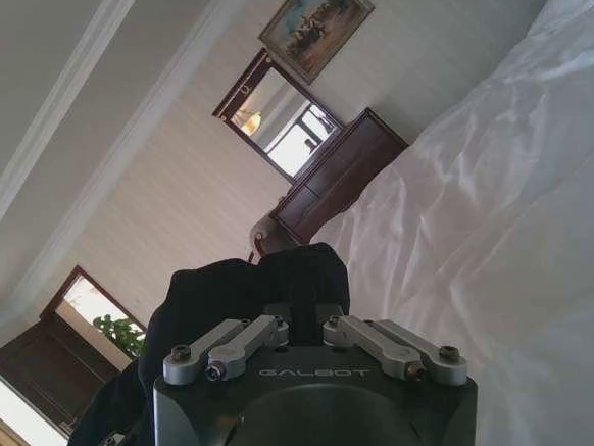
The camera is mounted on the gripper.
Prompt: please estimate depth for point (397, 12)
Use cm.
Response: 321.1cm

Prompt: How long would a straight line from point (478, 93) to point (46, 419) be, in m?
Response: 4.472m

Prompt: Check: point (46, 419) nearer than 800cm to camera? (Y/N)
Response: Y

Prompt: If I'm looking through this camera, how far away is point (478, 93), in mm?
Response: 1349mm

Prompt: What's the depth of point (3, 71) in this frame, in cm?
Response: 223.1cm

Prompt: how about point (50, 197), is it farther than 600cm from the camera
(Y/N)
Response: N

